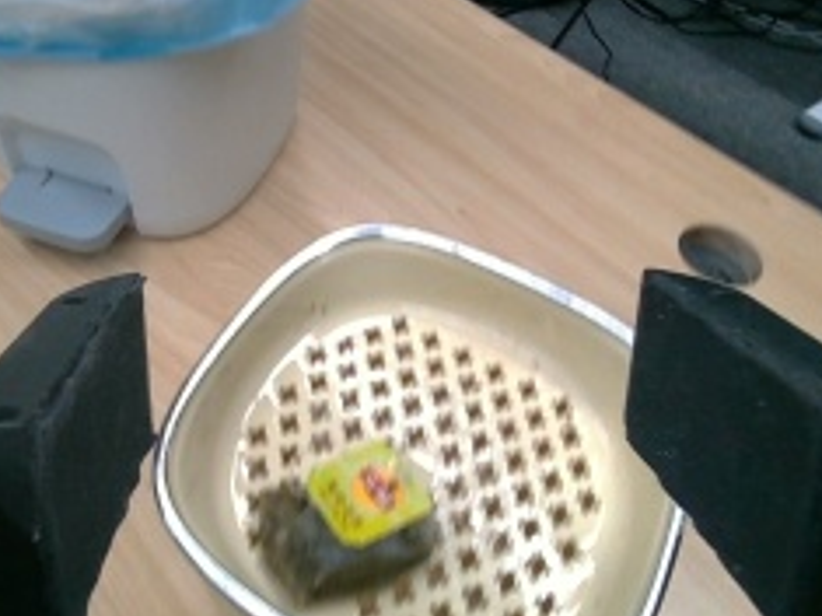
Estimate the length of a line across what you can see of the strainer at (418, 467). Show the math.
Physical size ≈ 14.3 cm
Edges: (204, 360), (664, 590)
Size in the image = √((664 - 204)² + (590 - 360)²) = 514 px
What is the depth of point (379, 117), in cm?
51.7
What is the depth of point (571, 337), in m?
0.260
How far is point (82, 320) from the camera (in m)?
0.087
